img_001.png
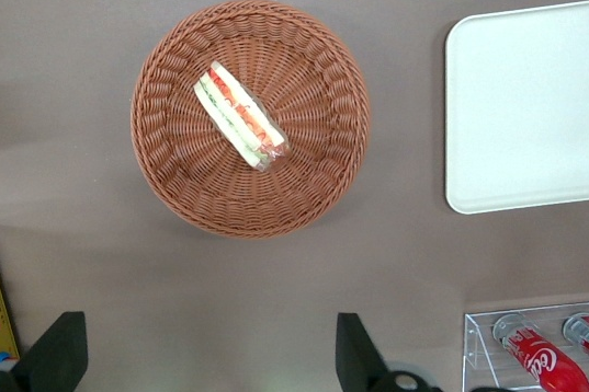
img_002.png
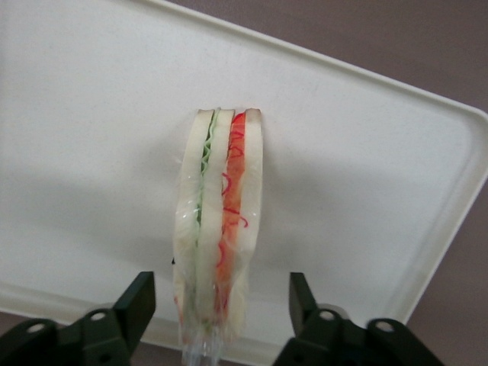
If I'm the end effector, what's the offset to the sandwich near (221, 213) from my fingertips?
About 0.2 cm left, 3.5 cm up and 1.3 cm forward.

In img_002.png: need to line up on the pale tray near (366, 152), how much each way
Adjust 10.6 cm right and 6.7 cm up.

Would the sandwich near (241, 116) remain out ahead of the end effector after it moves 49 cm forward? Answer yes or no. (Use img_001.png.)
no

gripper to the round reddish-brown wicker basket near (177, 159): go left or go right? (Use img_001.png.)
The round reddish-brown wicker basket near (177, 159)? left.

